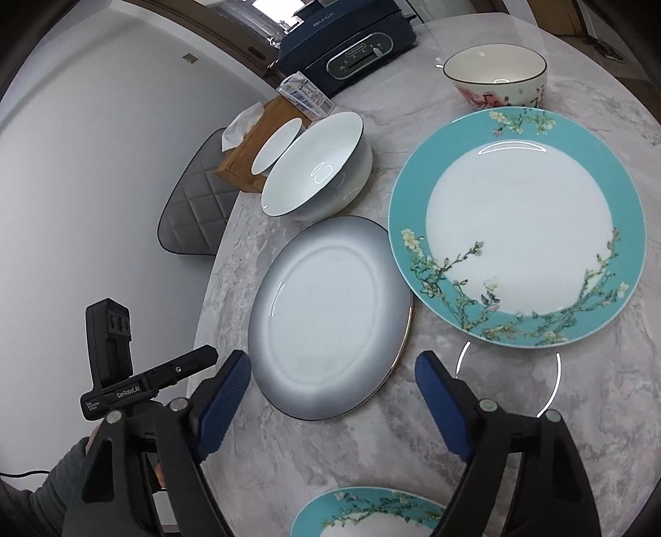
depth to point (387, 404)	17 centimeters
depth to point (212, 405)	8 centimeters
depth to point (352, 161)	22 centimeters
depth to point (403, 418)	16 centimeters
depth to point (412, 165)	20 centimeters
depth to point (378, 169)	27 centimeters
